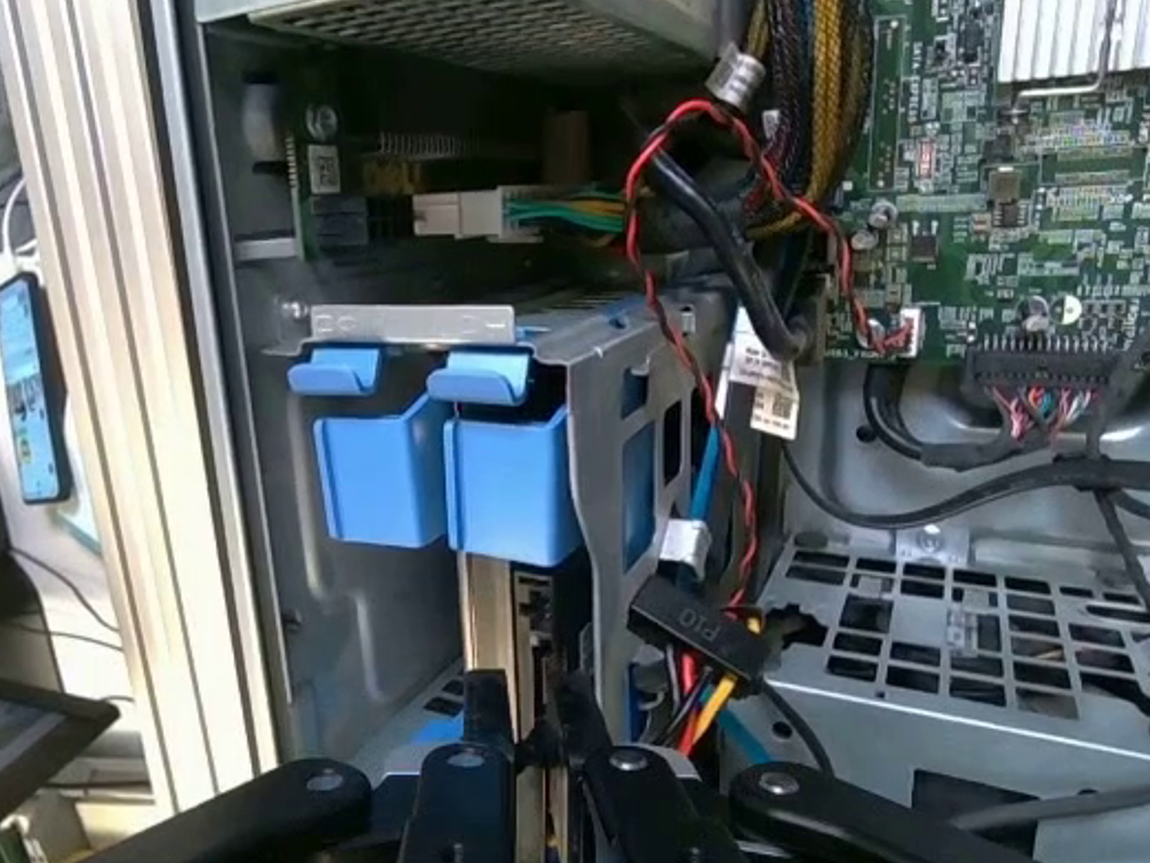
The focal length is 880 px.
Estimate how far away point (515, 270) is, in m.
0.245
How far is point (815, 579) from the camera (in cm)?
25.9
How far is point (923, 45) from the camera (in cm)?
22.3
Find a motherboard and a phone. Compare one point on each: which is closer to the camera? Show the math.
Motherboard: at (1005, 219), depth ≈ 22.4 cm
Phone: at (34, 385), depth ≈ 62.0 cm
Depths: 22.4 < 62.0
Closer: motherboard
